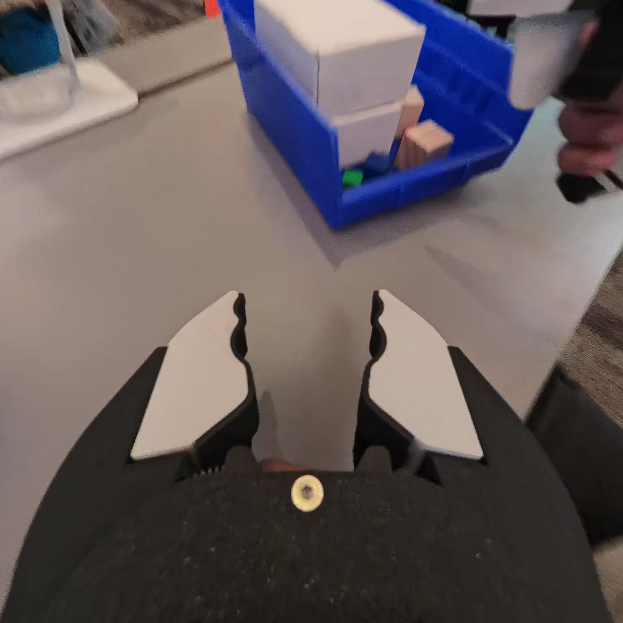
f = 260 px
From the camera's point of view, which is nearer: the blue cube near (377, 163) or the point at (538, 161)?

The blue cube near (377, 163)

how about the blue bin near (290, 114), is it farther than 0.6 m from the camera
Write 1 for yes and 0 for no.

0

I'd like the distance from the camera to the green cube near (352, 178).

0.276 m

